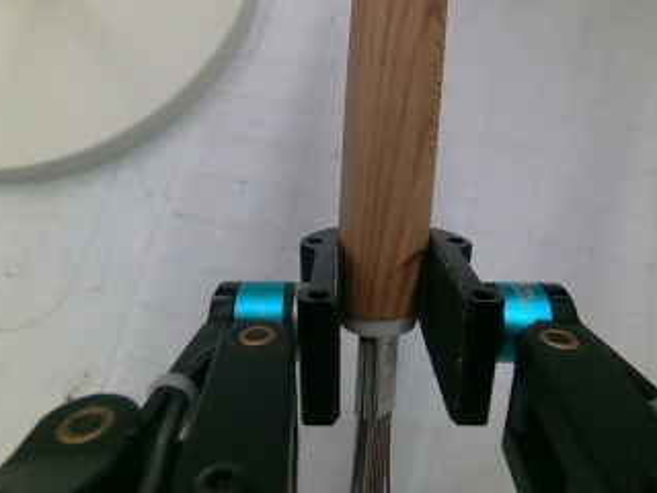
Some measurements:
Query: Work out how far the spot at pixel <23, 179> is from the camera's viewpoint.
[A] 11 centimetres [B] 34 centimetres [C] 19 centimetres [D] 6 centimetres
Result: C
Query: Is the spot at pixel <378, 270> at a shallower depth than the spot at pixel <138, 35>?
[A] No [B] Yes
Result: B
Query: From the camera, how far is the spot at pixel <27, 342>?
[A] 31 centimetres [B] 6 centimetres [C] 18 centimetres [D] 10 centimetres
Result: C
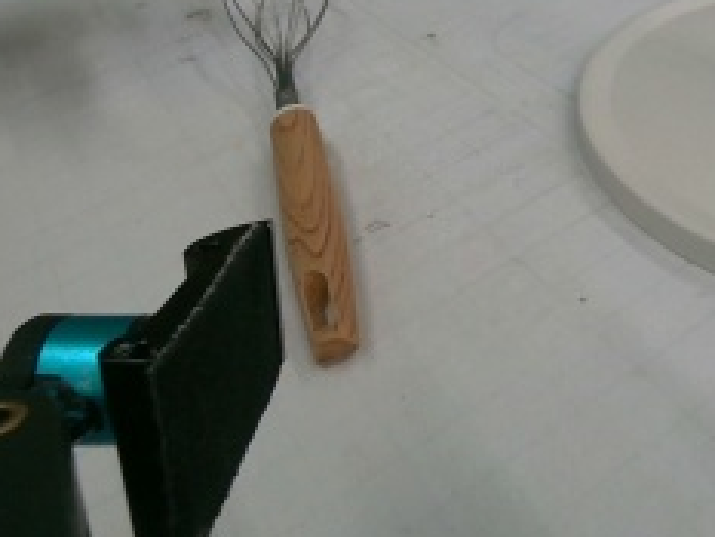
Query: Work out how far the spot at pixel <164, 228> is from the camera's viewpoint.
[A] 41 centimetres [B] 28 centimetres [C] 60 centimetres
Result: B
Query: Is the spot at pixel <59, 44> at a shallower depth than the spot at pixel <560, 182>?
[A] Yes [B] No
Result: B
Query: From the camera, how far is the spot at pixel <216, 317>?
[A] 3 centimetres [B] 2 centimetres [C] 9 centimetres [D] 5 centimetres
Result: C
